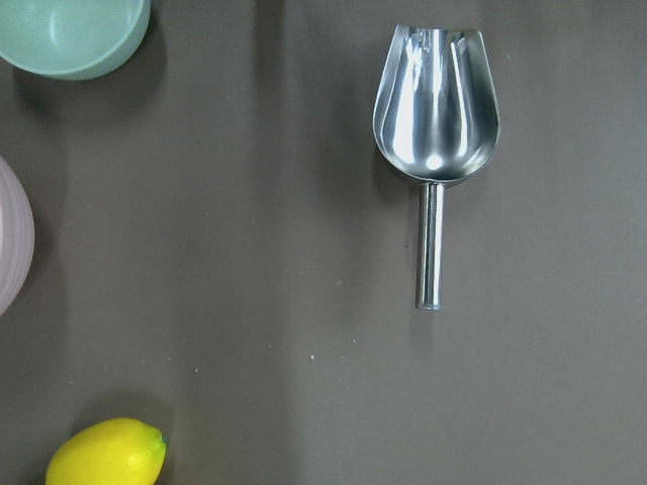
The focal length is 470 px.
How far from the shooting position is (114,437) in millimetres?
345

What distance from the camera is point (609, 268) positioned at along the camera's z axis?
0.384 meters

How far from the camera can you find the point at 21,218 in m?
0.330

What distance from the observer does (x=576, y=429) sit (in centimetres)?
37.8

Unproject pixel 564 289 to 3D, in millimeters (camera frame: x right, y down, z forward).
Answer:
(197, 40, 384)

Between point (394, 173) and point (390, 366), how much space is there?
157 millimetres

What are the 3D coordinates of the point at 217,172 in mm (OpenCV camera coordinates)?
(-91, -58, 398)

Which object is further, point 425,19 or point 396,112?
point 425,19

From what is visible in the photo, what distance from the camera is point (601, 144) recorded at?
0.390 metres

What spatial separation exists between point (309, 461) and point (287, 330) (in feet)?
0.352

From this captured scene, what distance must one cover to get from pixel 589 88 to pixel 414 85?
0.152 meters

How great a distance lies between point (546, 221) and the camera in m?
0.388

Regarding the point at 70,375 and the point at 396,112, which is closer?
the point at 396,112

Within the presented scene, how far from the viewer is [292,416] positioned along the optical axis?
0.385 metres

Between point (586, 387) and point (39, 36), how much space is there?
541 mm

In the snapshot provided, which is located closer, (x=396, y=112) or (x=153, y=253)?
(x=396, y=112)

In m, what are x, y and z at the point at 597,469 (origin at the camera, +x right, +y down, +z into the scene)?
(0.221, 0.185, 0.376)

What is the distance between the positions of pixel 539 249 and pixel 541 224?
0.066ft

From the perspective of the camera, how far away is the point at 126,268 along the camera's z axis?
0.395 m

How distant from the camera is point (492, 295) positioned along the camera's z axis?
1.266 ft

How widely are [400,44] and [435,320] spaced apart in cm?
22.5
